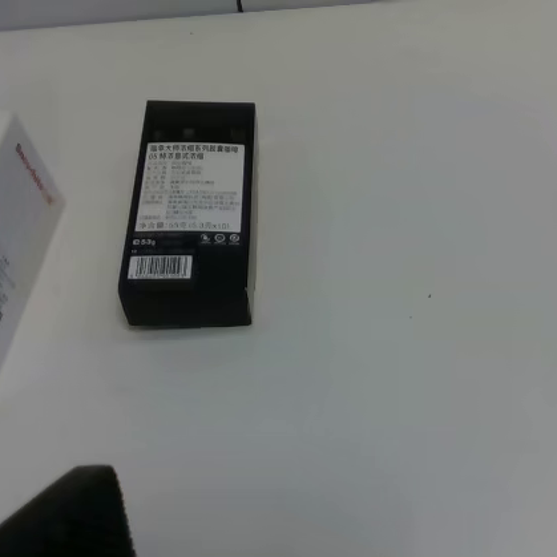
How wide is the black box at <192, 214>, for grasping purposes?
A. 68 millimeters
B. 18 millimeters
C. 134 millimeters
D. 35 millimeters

A.

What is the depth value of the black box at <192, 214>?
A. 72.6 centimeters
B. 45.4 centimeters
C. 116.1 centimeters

B.

